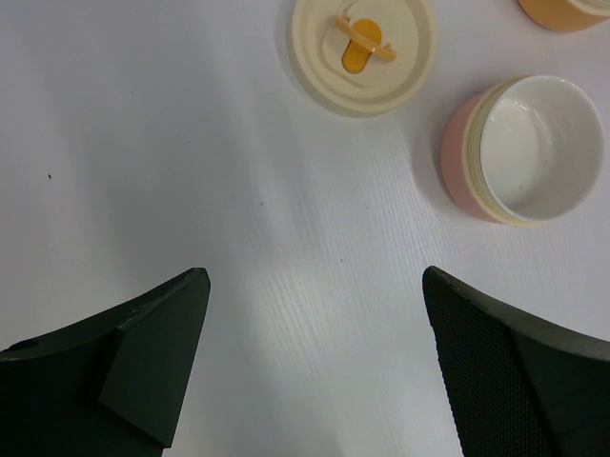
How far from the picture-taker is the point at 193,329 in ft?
0.436

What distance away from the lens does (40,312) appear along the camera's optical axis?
26.5 centimetres

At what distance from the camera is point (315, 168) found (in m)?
0.294

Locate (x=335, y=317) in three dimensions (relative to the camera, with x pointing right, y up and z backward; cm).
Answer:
(2.1, -7.3, -30.7)

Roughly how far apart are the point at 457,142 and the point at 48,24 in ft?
0.996

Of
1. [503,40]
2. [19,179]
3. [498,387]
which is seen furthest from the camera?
[503,40]

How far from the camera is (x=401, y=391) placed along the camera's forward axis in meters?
0.323

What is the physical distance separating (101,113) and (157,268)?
119mm

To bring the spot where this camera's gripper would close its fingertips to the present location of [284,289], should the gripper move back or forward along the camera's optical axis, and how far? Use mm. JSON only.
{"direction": "forward", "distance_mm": 148}

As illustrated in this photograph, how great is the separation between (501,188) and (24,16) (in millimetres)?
378

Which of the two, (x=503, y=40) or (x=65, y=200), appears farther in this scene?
(x=503, y=40)

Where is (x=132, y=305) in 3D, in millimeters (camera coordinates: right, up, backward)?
(-50, -21, -103)

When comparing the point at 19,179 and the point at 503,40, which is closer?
the point at 19,179

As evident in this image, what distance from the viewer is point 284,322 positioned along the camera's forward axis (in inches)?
11.76

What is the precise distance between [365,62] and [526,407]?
0.850 ft

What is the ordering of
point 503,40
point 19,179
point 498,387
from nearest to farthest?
point 498,387, point 19,179, point 503,40

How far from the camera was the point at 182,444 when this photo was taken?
0.289 meters

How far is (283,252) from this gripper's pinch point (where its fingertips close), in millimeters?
147

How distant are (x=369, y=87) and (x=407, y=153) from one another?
0.207 ft

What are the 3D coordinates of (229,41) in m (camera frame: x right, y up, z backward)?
(-0.060, 0.140, -0.276)

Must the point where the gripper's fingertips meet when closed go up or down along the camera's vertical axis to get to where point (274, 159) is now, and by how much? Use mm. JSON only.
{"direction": "up", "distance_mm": 73}

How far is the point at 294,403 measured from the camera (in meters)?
0.305

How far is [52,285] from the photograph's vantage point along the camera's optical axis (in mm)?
266

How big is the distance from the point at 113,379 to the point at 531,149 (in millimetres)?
344

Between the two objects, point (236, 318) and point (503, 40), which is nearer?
point (236, 318)

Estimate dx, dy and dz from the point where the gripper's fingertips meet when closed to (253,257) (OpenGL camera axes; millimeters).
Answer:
(-45, -3, -141)

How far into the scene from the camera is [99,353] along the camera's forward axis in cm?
7.7
